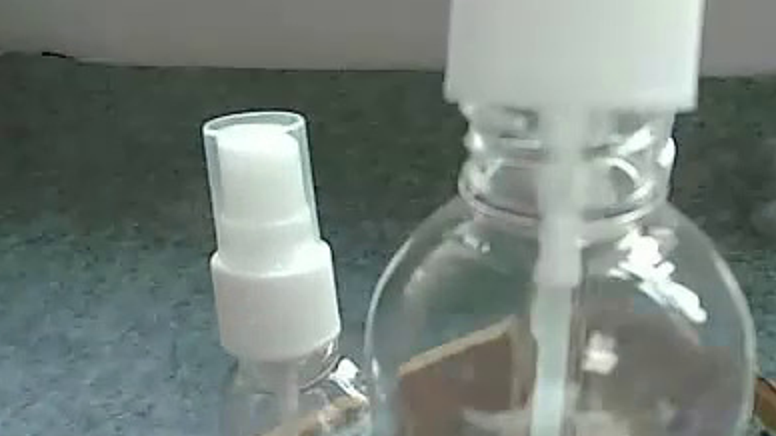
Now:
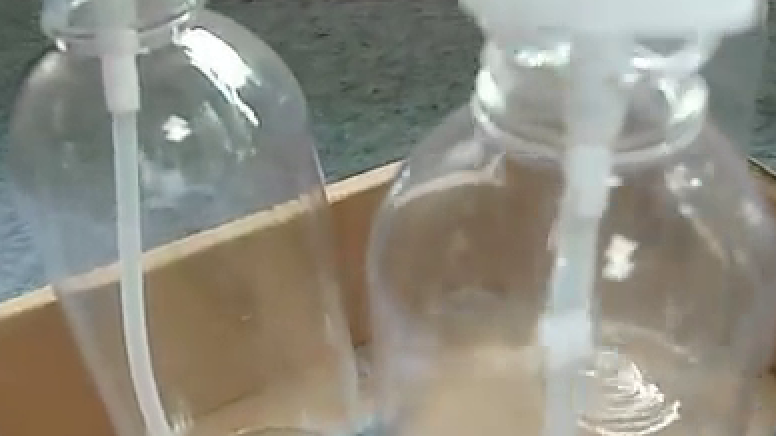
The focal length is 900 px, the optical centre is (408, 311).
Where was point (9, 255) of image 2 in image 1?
[126, 360]
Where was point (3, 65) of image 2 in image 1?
[76, 150]
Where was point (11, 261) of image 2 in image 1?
[129, 366]
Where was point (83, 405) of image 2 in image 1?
out of view
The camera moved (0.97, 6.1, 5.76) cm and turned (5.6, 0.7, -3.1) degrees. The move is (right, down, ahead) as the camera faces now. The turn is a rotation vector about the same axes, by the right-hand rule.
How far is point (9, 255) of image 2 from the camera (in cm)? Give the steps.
Same point in image 1: (126, 360)
Lens distortion: small
With the camera's turn undone = (126, 360) rotated by (-5.6, -0.7, 3.1) degrees = (106, 433)
Disparity in y = 433 - 255 = 178 px
Pixels from centre = 433 - 311 = 122 px
Depth = (focal length * move down - pixels from centre * move ahead) / disparity = (900 * 6.1 - 122 * 5.76) / 178 = (5490 - 702.72) / 178 = 4787.28 / 178 = 26.9 cm
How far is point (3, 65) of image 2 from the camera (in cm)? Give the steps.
Same point in image 1: (76, 150)
Lens distortion: small
With the camera's turn undone = (76, 150) rotated by (-5.6, -0.7, 3.1) degrees = (75, 221)
Disparity in y = 221 - 65 = 156 px
Pixels from centre = 221 - 311 = -90 px
Depth = (focal length * move down - pixels from centre * move ahead) / disparity = (900 * 6.1 - (-90) * 5.76) / 156 = (5490 - (-518.4)) / 156 = 6008.4 / 156 = 38.5 cm
